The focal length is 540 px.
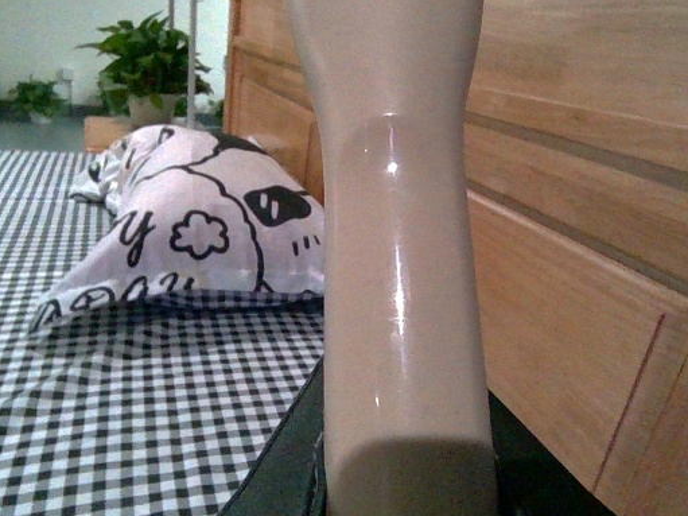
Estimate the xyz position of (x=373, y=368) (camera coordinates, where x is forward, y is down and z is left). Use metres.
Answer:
(0.071, 0.015, -0.004)

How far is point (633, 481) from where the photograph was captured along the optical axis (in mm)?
355

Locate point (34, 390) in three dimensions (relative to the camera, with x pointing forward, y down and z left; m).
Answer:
(0.517, 0.128, 0.301)

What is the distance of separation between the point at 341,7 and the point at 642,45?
34.1cm

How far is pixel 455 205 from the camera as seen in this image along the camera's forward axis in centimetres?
8.3

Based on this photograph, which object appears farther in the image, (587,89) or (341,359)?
(587,89)

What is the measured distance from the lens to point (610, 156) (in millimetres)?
376

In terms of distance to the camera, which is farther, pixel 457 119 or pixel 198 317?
pixel 198 317

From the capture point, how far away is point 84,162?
1.25 meters

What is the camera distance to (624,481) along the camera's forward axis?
0.36 metres

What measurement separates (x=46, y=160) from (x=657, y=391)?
51.37 inches

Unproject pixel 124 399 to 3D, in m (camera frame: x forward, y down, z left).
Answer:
(0.537, 0.142, 0.220)

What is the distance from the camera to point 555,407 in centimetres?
42.0

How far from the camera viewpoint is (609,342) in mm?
373

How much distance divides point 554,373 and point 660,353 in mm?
96

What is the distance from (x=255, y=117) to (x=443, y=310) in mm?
1151

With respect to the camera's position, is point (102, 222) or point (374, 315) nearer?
point (374, 315)

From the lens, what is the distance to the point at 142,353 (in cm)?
61.3

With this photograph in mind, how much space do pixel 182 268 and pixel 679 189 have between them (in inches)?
20.29

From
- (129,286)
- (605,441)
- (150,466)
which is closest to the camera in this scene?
(605,441)

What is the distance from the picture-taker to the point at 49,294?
601 mm

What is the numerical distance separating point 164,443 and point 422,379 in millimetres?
480

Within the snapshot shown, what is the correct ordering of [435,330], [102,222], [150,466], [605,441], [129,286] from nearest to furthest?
1. [435,330]
2. [605,441]
3. [150,466]
4. [129,286]
5. [102,222]
